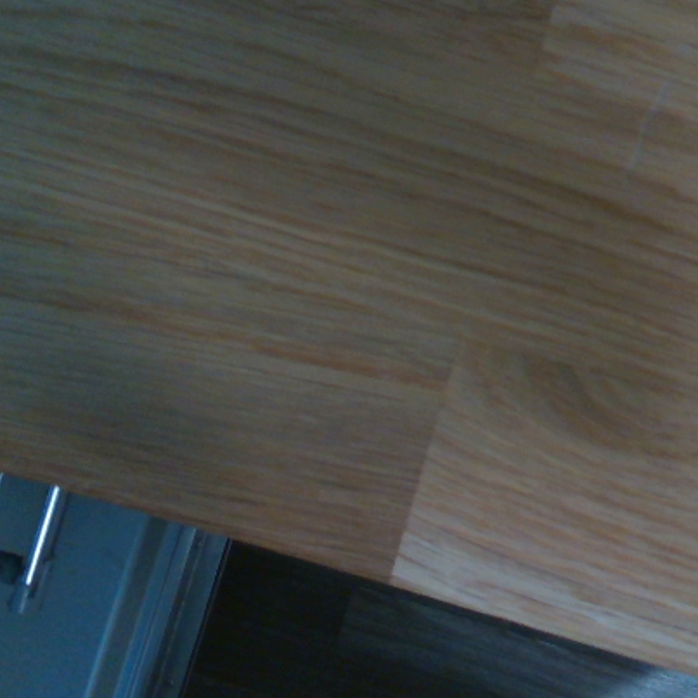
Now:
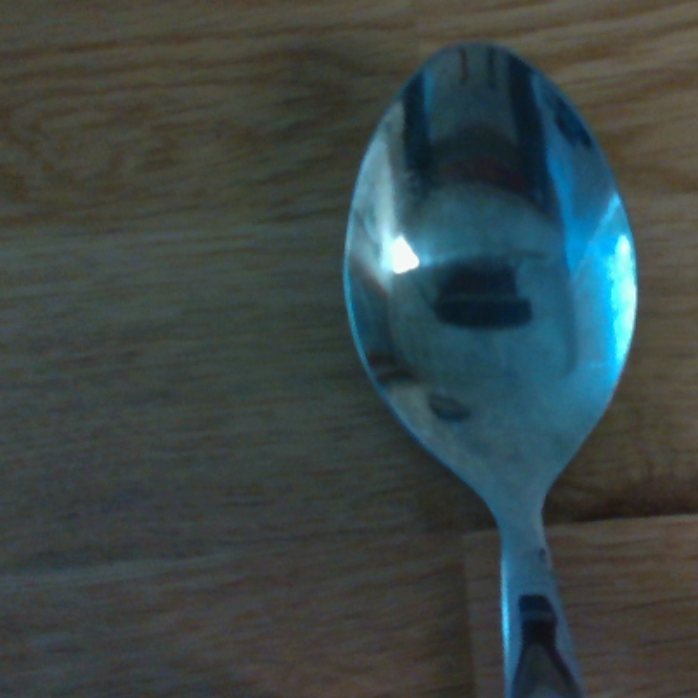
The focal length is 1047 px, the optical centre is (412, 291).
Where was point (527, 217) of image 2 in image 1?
out of view
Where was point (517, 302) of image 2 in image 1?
out of view
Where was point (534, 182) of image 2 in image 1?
out of view
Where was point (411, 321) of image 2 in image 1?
out of view
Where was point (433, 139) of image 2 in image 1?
out of view
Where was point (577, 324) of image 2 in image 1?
out of view
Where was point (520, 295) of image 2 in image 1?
out of view
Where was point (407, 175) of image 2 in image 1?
out of view
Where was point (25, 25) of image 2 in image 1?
out of view
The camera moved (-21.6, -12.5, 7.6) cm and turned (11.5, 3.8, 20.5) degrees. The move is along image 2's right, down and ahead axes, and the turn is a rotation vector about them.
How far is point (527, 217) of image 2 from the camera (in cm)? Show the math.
Same point in image 1: out of view, so can't triangulate
Estimated depth: about 14.8 cm
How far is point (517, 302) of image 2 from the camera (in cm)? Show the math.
Same point in image 1: out of view, so can't triangulate
Estimated depth: about 14.8 cm
